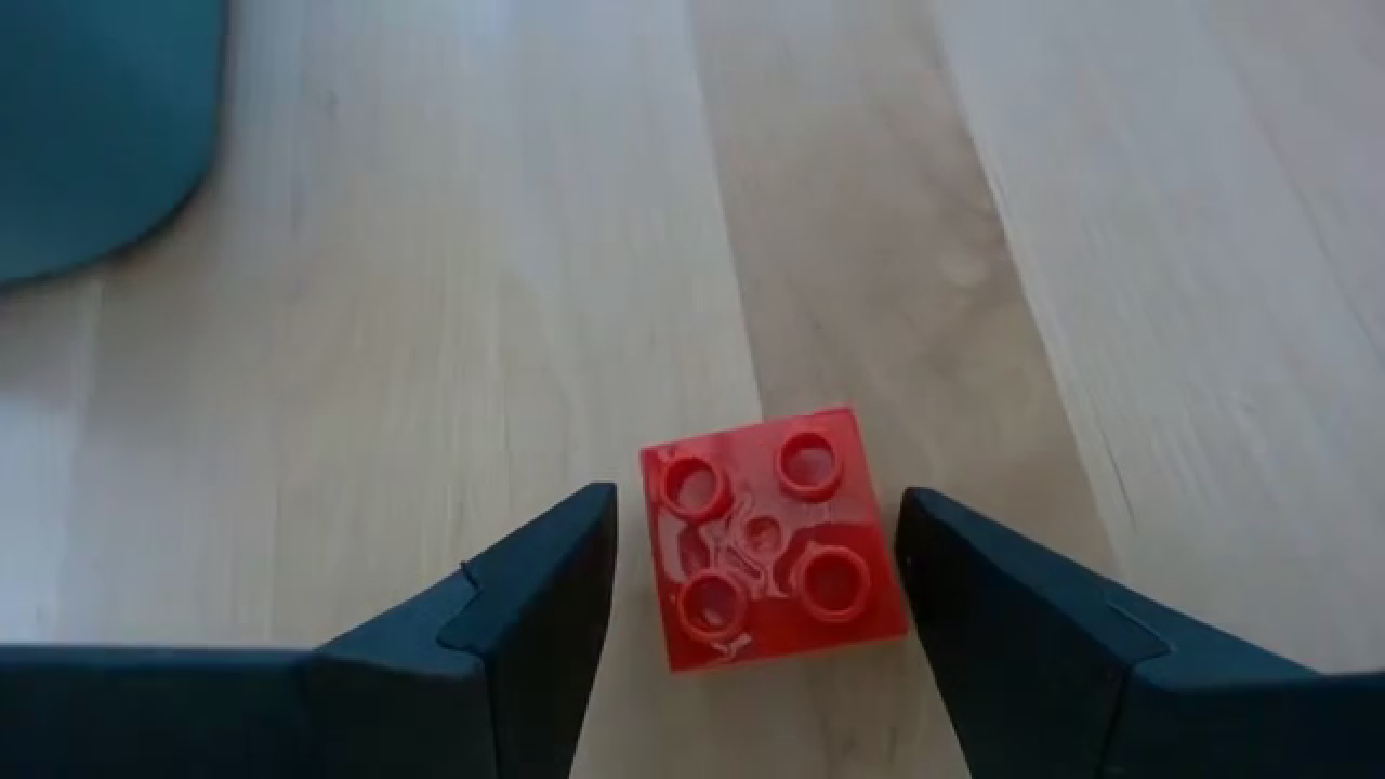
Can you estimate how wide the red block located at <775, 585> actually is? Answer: 1.2 inches
